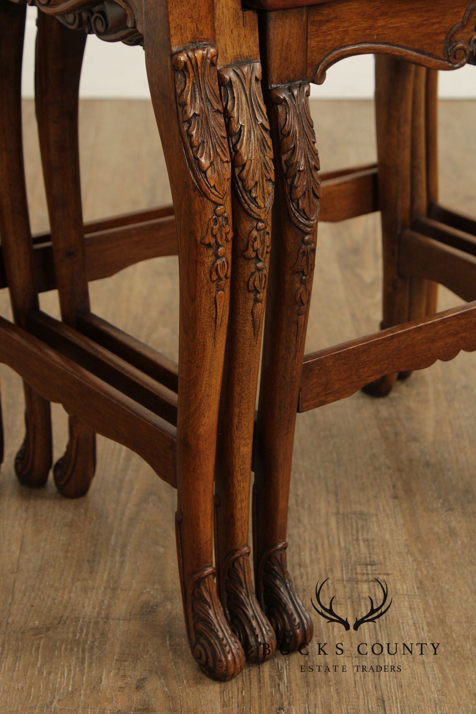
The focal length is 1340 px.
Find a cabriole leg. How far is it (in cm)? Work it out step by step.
Position in the image: (199, 307)
Opposite edges: (179, 8), (214, 677)
Span in the image = √((214 − 179)² + (677 − 8)²) = 670 px
Physical span ≈ 46.3 cm
Distance = focal length × physical span / span in the image = 1340 × 46.3 / 670 = 92.6 cm
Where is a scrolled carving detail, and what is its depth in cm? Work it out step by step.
Position in the image: (206, 150)
Opposite edges: (194, 47), (219, 325)
Span in the image = √((219 − 194)² + (325 − 47)²) = 279 px
Physical span ≈ 18.6 cm
Distance = focal length × physical span / span in the image = 1340 × 18.6 / 279 = 89.3 cm
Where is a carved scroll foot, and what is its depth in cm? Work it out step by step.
Position in the image: (245, 608)
Opposite edges: (231, 554), (261, 662)
Span in the image = √((261 − 231)² + (662 − 554)²) = 112 px
Physical span ≈ 8.8 cm
Distance = focal length × physical span / span in the image = 1340 × 8.8 / 112 = 105.3 cm
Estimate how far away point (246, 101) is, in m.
0.911
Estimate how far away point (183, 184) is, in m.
0.898
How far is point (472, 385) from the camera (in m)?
1.499
